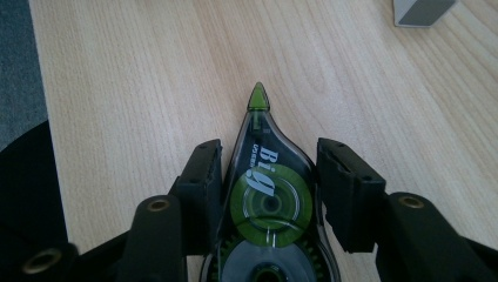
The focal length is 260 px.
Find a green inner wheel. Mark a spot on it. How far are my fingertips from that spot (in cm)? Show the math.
Where the fingertips would meet: pixel (268, 155), depth ≈ 11.2 cm
Green inner wheel: pixel (270, 217), depth ≈ 7.4 cm
Forward = object depth - fingertip depth = 7.4 - 11.2 = -3.8 cm
Right of the fingertips ≈ -0.2 cm
Down from the fingertips ≈ 1.6 cm
Distance = √(forward² + right² + down²) = √((-3.8)² + (-0.2)² + 1.6²) = 4.1 cm
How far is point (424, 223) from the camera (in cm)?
5.7
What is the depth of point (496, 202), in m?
0.107
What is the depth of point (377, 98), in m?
0.119
